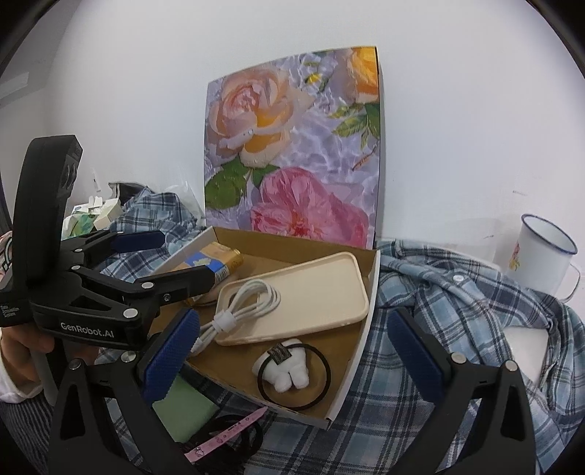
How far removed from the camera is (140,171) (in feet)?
1.729

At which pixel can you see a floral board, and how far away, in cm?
(293, 146), 28.5 cm

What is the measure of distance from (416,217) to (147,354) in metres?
0.366

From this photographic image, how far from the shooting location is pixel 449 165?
0.839 feet

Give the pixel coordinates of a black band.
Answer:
(280, 354)

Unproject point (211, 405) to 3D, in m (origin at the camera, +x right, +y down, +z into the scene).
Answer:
(-0.062, 0.126, 0.134)

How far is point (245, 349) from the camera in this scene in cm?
18.9

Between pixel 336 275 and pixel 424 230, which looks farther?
pixel 424 230

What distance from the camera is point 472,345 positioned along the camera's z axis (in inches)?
5.20

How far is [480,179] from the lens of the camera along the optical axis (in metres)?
0.239

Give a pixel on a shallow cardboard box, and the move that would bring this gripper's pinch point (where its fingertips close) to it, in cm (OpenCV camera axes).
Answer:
(351,369), offset (3.7, 4.5, -0.4)

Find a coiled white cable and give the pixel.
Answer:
(249, 296)

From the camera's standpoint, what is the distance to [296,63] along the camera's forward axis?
24.5 cm

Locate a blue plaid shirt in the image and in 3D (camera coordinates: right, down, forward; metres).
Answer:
(439, 314), at (0.130, 0.063, 0.161)

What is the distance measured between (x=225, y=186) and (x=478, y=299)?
1.243 feet

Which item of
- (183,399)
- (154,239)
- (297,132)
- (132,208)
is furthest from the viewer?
(132,208)

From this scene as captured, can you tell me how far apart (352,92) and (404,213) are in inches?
7.79

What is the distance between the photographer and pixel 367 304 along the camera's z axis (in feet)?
0.539

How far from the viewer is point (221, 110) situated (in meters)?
0.322

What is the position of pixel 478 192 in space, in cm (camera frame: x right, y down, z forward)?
(28.6, -7.8, 25.0)

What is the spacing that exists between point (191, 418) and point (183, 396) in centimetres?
2.2

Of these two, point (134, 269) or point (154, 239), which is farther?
point (134, 269)

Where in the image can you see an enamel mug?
(541,256)
